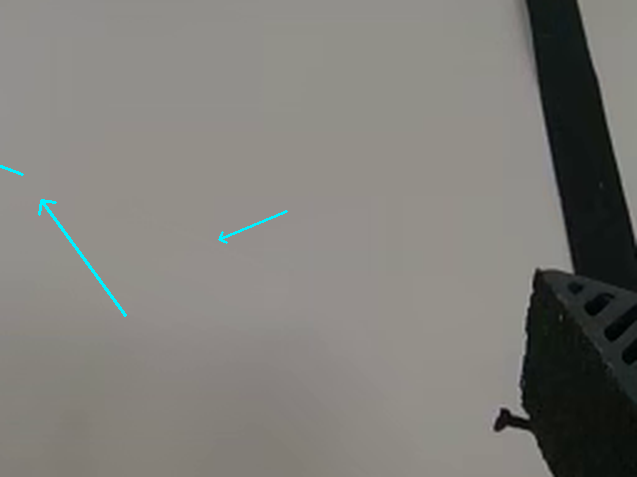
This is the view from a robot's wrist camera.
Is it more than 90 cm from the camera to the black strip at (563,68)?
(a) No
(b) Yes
a

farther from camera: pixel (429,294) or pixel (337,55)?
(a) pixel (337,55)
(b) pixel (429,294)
a

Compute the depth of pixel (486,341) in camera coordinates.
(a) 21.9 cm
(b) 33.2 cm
b

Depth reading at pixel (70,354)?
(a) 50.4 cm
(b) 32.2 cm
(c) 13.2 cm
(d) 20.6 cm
b

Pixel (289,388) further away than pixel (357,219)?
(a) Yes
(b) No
b

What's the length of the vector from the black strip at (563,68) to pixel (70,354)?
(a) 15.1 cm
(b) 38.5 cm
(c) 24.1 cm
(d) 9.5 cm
c

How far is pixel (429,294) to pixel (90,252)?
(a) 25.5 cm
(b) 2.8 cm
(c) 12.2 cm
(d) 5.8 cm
c

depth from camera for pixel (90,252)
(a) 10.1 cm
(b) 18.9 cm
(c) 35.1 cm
c

